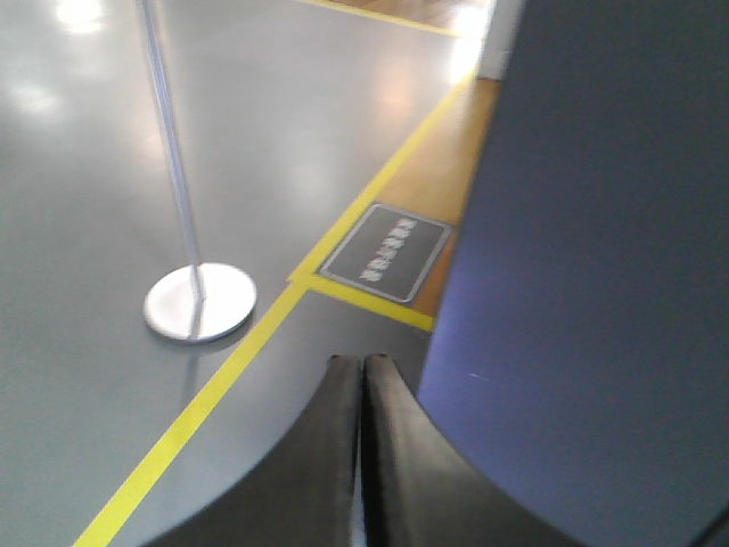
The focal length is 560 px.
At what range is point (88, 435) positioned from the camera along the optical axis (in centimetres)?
115.2

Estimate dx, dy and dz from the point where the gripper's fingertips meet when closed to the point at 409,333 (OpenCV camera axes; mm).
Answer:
(118, 169, 1324)

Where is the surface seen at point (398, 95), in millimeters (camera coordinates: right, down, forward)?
(160, -751, 2602)

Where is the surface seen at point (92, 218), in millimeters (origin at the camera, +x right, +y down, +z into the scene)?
(-834, -119, 1735)

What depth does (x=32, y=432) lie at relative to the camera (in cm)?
114.6

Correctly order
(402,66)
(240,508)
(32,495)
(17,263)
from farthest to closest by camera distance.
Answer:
(402,66), (17,263), (32,495), (240,508)

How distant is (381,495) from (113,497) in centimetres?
116.4

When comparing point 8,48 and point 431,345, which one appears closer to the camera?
point 431,345

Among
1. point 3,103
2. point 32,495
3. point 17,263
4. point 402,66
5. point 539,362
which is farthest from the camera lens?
point 402,66

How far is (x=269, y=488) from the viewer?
0.227 feet

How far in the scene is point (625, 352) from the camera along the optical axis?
0.565 meters

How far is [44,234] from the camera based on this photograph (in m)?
1.665

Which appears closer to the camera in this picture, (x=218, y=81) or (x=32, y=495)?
(x=32, y=495)

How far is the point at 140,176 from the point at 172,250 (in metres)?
0.450

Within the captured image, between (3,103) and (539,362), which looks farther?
(3,103)

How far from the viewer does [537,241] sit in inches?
20.79

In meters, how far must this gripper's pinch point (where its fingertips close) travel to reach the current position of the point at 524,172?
0.413

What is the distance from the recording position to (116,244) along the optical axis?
1643 mm

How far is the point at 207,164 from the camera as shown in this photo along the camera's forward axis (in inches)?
80.08

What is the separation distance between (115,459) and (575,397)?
90.6 centimetres

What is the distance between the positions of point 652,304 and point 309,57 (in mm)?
2686

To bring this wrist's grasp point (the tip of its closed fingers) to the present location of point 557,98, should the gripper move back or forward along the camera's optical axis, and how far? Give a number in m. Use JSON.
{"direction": "forward", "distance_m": 0.331}

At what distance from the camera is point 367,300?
153.2cm

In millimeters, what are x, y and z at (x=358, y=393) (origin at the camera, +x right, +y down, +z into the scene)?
(-1, 24, 97)

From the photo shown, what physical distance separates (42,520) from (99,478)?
11.1cm

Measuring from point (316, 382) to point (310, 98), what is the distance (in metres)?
1.587

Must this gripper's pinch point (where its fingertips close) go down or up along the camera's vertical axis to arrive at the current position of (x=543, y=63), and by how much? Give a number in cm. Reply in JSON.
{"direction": "up", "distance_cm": 18.1}
